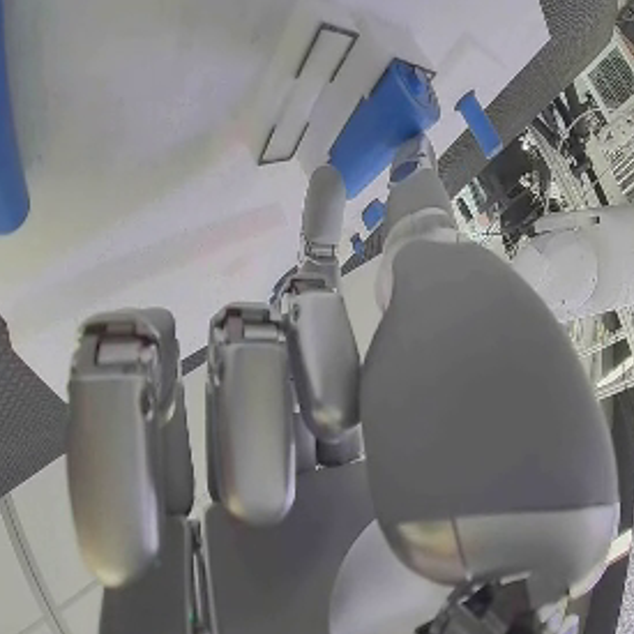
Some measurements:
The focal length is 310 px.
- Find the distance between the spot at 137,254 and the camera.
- 138 mm
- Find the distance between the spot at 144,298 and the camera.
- 177 mm
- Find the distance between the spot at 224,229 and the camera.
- 173 mm
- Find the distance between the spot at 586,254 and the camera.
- 267 mm
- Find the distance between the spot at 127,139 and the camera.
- 84 mm
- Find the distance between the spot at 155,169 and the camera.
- 103 mm
